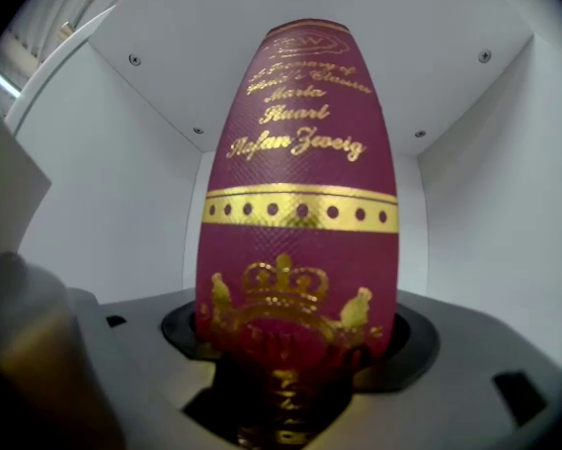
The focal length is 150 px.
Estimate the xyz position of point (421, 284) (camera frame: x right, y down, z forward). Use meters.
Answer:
(0.198, 0.091, 0.157)

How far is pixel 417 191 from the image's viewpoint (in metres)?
0.162

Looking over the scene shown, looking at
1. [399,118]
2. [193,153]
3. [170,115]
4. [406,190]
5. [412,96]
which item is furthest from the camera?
[193,153]

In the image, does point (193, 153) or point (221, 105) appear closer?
point (221, 105)

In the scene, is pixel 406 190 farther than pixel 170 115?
Yes

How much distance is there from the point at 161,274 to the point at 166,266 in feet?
0.045

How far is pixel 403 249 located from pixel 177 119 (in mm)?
352

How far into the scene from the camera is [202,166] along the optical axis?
0.220 m

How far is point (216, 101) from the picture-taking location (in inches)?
4.95

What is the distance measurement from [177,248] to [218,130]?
186 mm

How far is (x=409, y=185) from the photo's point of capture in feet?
0.543

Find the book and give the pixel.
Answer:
(305, 209)

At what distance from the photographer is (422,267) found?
158 mm

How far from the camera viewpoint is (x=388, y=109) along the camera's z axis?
0.352ft

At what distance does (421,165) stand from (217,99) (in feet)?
0.926

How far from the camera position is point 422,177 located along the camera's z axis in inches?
6.22

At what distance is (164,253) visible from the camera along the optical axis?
0.188 metres

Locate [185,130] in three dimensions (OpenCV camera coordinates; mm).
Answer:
(-143, -134, 174)
